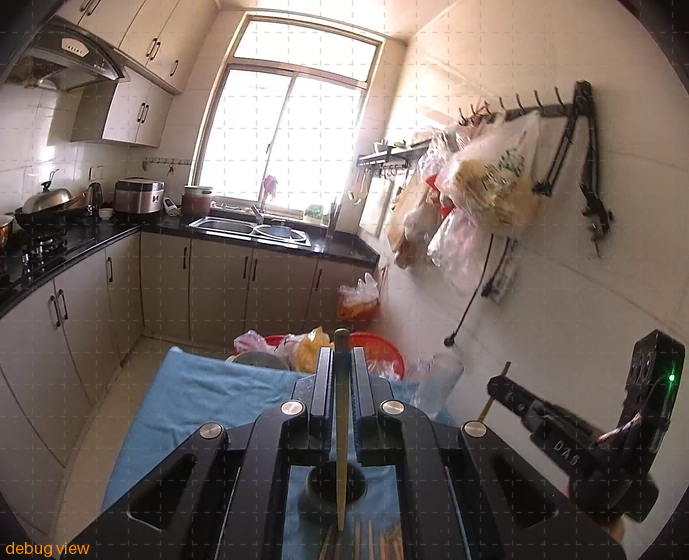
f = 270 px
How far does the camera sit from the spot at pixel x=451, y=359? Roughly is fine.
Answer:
0.6 m
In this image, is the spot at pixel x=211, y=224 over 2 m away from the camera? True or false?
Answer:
false
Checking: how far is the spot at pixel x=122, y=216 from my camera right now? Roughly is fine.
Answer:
1.1 m
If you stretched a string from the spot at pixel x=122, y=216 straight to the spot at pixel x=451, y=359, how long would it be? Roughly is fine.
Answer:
1.8 m
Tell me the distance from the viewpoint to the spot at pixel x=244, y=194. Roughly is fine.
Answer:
1.9 m
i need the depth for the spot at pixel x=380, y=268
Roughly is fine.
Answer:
1.5 m
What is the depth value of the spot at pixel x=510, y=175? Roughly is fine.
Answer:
0.5 m
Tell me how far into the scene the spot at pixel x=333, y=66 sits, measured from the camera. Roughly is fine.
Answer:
1.6 m
